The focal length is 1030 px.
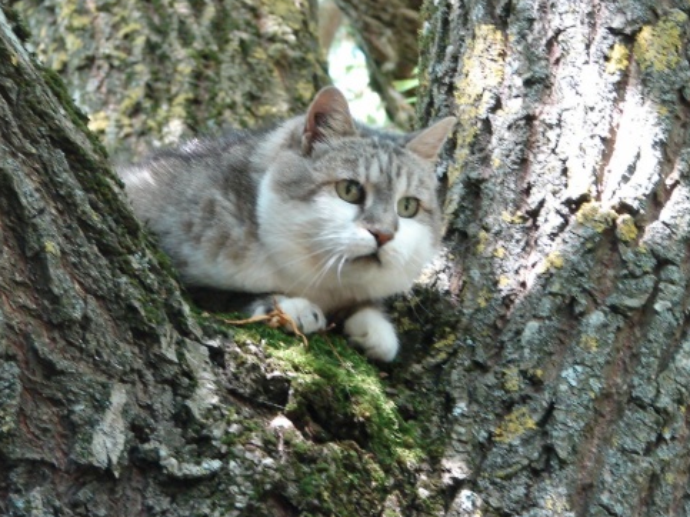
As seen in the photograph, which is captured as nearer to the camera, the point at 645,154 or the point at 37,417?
the point at 37,417

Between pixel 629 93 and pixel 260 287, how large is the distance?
1.42 meters

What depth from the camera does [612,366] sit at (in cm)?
285

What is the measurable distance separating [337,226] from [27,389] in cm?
166

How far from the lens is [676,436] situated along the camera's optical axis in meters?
2.79

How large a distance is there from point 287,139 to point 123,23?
1.20m

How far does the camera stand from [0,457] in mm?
2172

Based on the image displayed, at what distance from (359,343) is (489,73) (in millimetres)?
999

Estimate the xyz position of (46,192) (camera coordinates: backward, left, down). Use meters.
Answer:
(-2.31, 0.67, -0.15)

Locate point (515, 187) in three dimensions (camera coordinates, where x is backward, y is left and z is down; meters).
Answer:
(-3.21, -0.53, -0.22)

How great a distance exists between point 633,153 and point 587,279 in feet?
1.36

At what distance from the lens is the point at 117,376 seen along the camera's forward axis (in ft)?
7.75

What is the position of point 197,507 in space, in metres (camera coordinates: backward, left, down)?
(-2.34, 0.33, 0.56)

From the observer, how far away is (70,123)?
2439 millimetres

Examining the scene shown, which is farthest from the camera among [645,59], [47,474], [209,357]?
[645,59]

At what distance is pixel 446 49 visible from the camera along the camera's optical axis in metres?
3.66

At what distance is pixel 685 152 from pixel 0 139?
192 cm

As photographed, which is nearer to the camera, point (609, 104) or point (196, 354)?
point (196, 354)

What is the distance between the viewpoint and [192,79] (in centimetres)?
456

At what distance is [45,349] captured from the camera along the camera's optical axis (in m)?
2.25

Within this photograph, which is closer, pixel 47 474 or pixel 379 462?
pixel 47 474

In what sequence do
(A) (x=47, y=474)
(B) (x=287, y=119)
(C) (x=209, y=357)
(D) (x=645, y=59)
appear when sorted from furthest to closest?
(B) (x=287, y=119) → (D) (x=645, y=59) → (C) (x=209, y=357) → (A) (x=47, y=474)

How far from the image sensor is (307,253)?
369 cm
